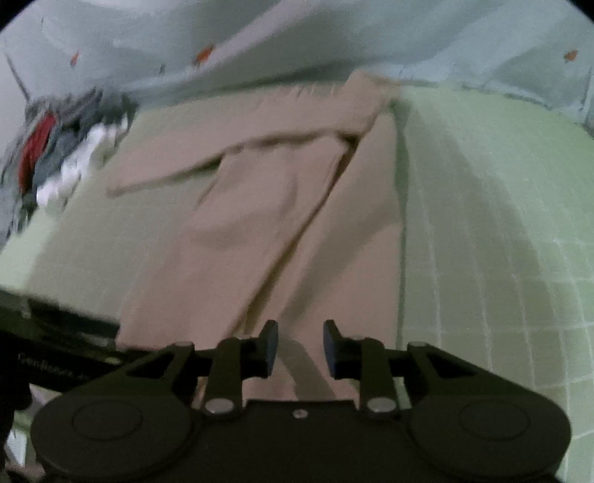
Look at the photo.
Distance of point (250,293) from the lens?
A: 0.290 m
B: 0.461 m
C: 0.183 m
C: 0.183 m
So how far away from us is point (476,218) in this picture?
A: 0.103 m
B: 0.215 m
B: 0.215 m
Give the depth of point (104,239) relative to the camera.
A: 0.057 m
B: 0.125 m
C: 0.273 m
D: 0.598 m
C: 0.273 m
Could you figure out which of point (166,218) and point (203,29) is farther away?
A: point (203,29)
B: point (166,218)
A: point (203,29)
Along the viewing direction, how far away is point (359,174)?
A: 0.241 m
B: 0.171 m
A: 0.241 m
how far is point (476,218) from point (359,174) in real life
A: 0.063 m
B: 0.117 m
B: 0.117 m
For this image, determine the depth of point (227,162).
A: 0.290 m
B: 0.046 m
C: 0.085 m
D: 0.157 m
A: 0.290 m
